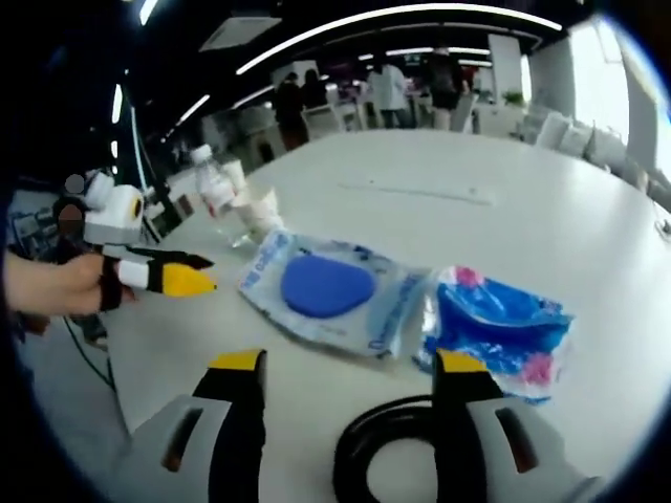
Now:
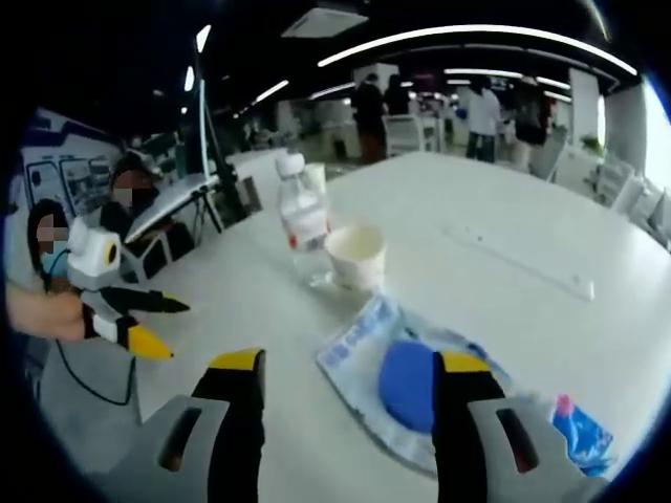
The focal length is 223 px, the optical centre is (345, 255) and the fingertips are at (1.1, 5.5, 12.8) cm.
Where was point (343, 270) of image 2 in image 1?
[245, 217]
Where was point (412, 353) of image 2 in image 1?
[307, 264]
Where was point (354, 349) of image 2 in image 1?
[263, 272]
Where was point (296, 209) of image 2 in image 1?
[208, 185]
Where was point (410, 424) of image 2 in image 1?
[309, 313]
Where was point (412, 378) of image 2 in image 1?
[309, 281]
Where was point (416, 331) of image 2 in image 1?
[309, 248]
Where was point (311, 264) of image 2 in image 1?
[231, 229]
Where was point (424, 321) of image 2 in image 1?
[314, 240]
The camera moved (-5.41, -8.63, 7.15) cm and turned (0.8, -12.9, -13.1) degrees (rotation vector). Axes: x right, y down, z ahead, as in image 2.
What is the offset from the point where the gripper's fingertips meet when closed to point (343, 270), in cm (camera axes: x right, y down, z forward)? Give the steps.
Same point in image 1: (245, 217)
Lens distortion: too large to triangulate
Depth: about 22.5 cm
Right of the camera = (x - centre x) * depth / focal length = (343 - 345) * 22.5 / 223 = -0.2 cm
Down from the camera = (y - centre y) * depth / focal length = (270 - 255) * 22.5 / 223 = 1.5 cm
Offset = (right, down, depth) - fingertips = (-0.2, 1.5, 22.5) - (1.1, 5.5, 12.8) = (-1.3, -4.0, 9.7) cm
Between the fingers? no
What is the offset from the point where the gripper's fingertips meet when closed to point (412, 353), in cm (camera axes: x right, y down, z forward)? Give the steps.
Same point in image 1: (307, 264)
Lens distortion: too large to triangulate
Depth: about 19.2 cm
Right of the camera: about 6.4 cm
Down from the camera: about 9.4 cm
Offset = (right, down, depth) - fingertips = (6.4, 9.4, 19.2) - (1.1, 5.5, 12.8) = (5.3, 3.9, 6.4) cm
Between the fingers? no
